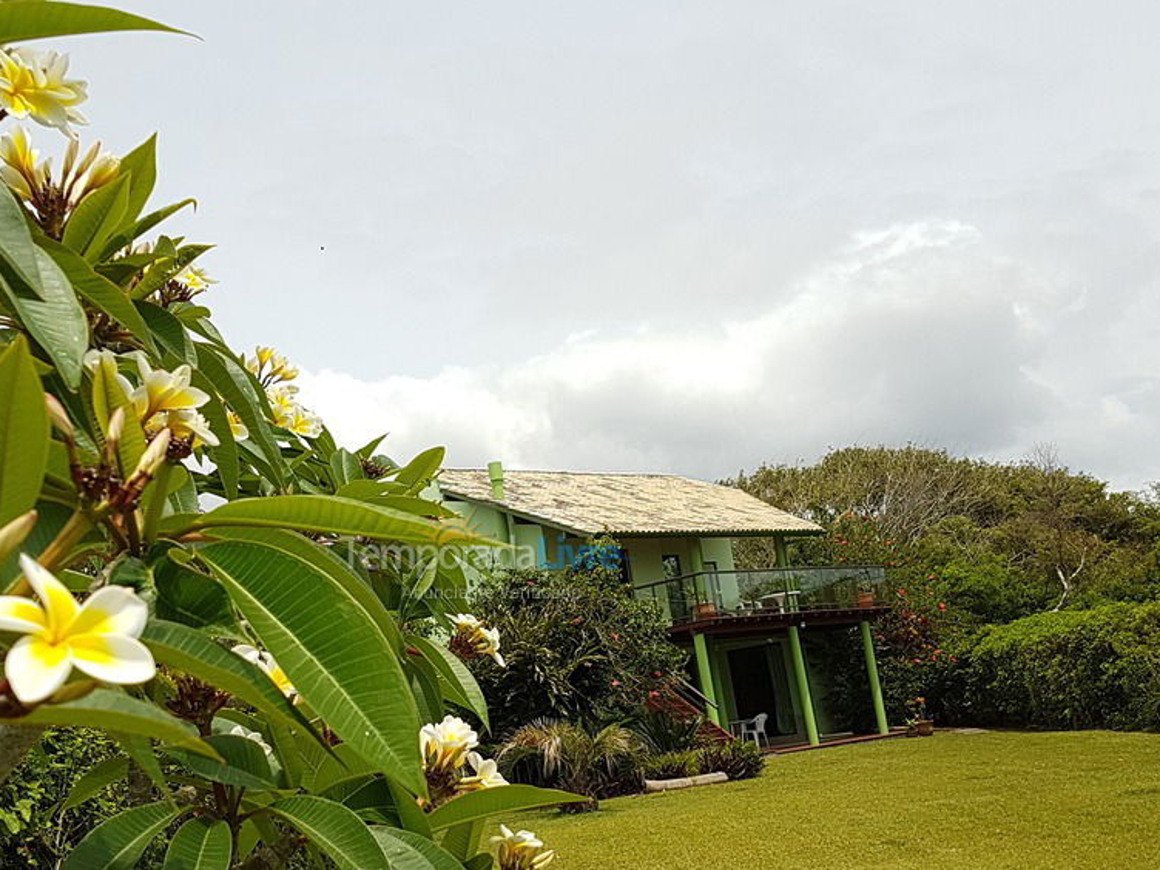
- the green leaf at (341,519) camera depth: 47.6 inches
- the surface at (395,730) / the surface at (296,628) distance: 5.0 inches
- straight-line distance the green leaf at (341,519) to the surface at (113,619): 8.8 inches
